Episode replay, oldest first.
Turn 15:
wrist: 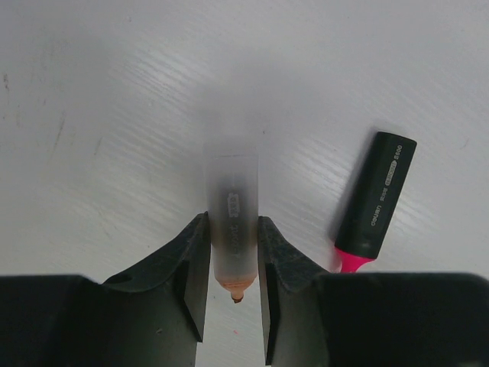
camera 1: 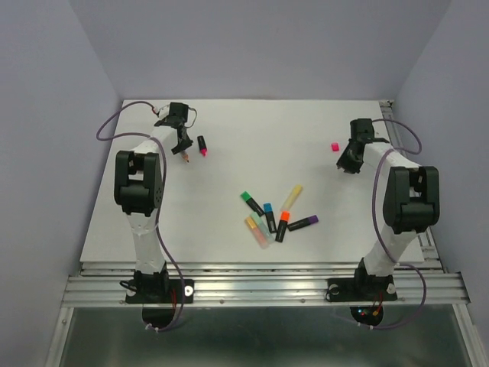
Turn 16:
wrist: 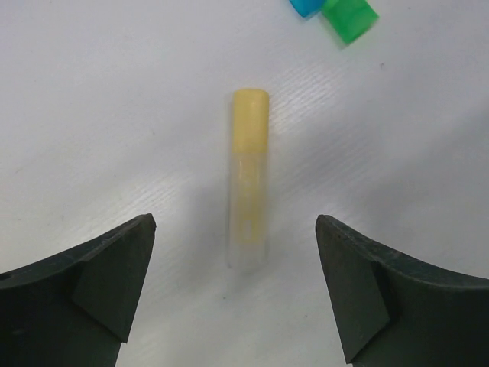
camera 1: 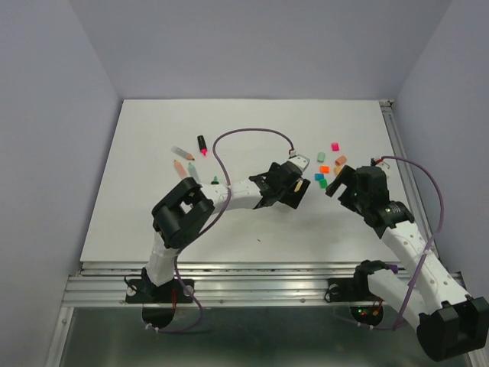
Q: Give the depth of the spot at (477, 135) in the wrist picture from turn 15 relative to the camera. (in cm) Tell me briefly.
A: Around 17.7 centimeters.
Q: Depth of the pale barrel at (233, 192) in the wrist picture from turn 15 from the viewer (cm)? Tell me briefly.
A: Maybe 12.6 centimeters.
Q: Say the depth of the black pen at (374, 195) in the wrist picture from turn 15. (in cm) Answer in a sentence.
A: I'd say 17.0 centimeters.
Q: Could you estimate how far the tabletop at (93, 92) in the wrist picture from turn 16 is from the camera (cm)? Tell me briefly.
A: Maybe 20.1 centimeters.
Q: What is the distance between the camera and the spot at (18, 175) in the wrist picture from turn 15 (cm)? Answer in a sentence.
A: The camera is 16.6 centimeters from the spot at (18, 175) in the wrist picture from turn 15.
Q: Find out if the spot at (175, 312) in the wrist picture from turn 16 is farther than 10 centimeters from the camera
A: Yes.
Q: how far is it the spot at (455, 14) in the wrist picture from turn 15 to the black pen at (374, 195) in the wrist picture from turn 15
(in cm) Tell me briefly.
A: Approximately 10.6 centimeters.
